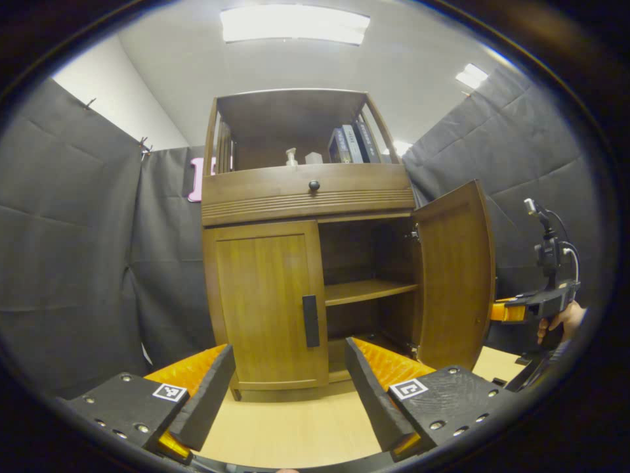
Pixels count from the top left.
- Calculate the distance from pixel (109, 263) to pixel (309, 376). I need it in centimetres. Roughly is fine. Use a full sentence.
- From pixel (109, 263) to pixel (309, 376) it is 108 centimetres.
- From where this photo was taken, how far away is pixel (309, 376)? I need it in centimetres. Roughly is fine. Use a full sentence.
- The estimated depth of pixel (309, 376) from the camera is 41 centimetres.
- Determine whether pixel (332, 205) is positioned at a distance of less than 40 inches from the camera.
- Yes.
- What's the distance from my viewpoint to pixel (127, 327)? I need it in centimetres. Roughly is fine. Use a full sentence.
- Pixel (127, 327) has a depth from the camera of 65 centimetres.
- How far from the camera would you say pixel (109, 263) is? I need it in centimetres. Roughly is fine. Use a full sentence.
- Pixel (109, 263) appears at a camera distance of 67 centimetres.
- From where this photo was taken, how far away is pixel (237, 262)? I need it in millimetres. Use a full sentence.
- The distance between the lens and pixel (237, 262) is 417 millimetres.
